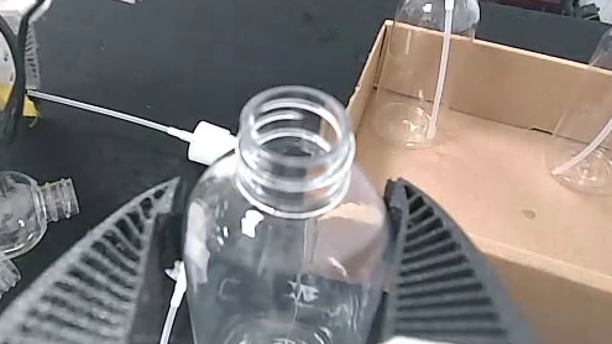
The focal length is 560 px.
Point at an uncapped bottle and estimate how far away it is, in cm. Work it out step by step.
Pixel: (284, 264)
Edges: (184, 243), (386, 243)
Size in pixels = 386 − 184 = 202 px
Real size ≈ 4.0 cm
Distance from the camera = focal length × real size / size in pixels = 560 × 4.0 / 202 = 11.1 cm
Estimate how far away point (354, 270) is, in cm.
10.5
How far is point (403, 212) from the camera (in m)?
0.114
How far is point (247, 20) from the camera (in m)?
0.435
